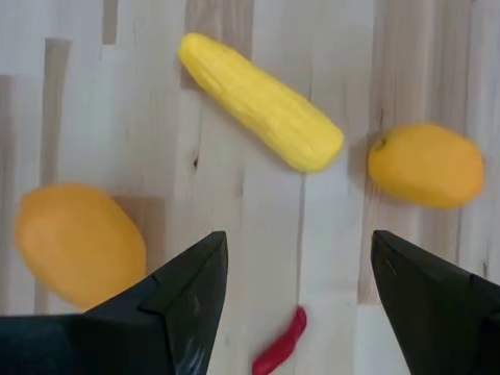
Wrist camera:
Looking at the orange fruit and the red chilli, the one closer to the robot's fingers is the orange fruit.
